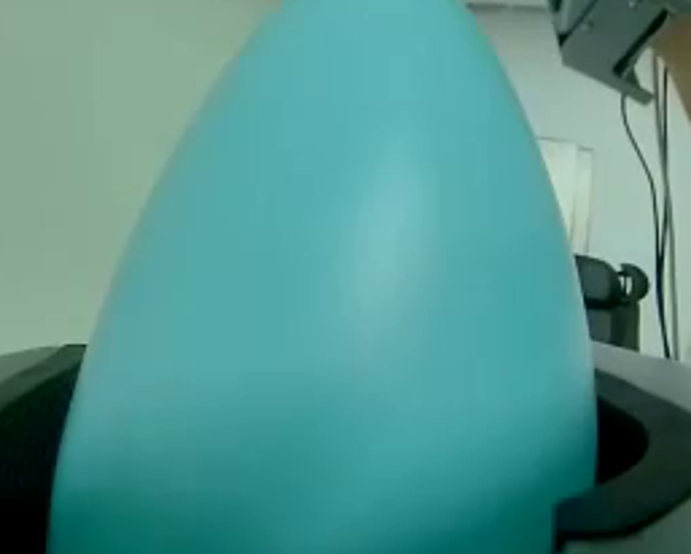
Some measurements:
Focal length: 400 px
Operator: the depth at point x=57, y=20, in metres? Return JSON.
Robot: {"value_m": 0.79}
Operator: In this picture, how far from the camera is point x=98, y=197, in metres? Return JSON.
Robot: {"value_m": 1.16}
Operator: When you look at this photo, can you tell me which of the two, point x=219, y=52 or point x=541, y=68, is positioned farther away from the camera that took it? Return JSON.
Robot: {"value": "point x=541, y=68"}
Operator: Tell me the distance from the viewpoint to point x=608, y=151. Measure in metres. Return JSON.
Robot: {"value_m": 2.23}
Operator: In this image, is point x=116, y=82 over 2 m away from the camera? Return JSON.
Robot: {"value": false}
